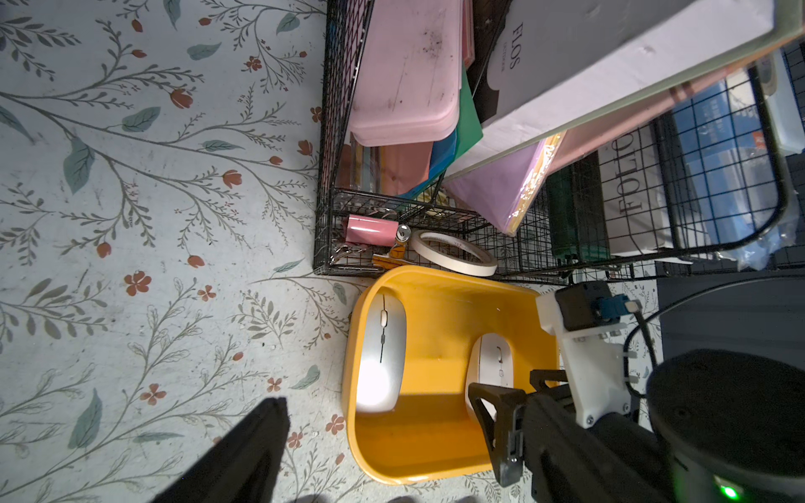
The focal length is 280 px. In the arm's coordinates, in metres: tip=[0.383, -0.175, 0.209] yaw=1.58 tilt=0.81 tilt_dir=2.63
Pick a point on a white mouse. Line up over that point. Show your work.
White mouse: at (489, 361)
Spot straight below the gripper: (305, 349)
Gap right in the image: about 0.201 m
Gap up in the image: about -0.021 m
Image right, in the arm's axes = (cos(yaw), sin(yaw)) = (cos(1.58), sin(1.58)) = (-0.009, 1.000)
Image up, in the arm's axes = (-sin(yaw), cos(yaw)) = (-1.000, -0.009)
Move = gap right * image right + gap up * image up = 0.201 * (-0.009, 1.000) + (-0.021) * (-1.000, -0.009) = (0.019, 0.201) m
Target = tip + move = (0.383, -0.175) + (0.019, 0.201) = (0.402, 0.026) m
Length of the move = sqrt(0.019^2 + 0.201^2) = 0.202 m
Lined up already (within 0.02 m)? 0.202 >= 0.02, so no
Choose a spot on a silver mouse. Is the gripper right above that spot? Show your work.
Silver mouse: at (380, 352)
Spot straight below the gripper: (305, 349)
Gap right in the image: about 0.063 m
Gap up in the image: about -0.003 m
Image right, in the arm's axes = (cos(yaw), sin(yaw)) = (cos(1.58), sin(1.58)) = (-0.009, 1.000)
Image up, in the arm's axes = (-sin(yaw), cos(yaw)) = (-1.000, -0.009)
Move = gap right * image right + gap up * image up = 0.063 * (-0.009, 1.000) + (-0.003) * (-1.000, -0.009) = (0.002, 0.063) m
Target = tip + move = (0.383, -0.175) + (0.002, 0.063) = (0.385, -0.112) m
Length of the move = sqrt(0.002^2 + 0.063^2) = 0.063 m
Lined up (within 0.02 m)? 0.063 >= 0.02, so no
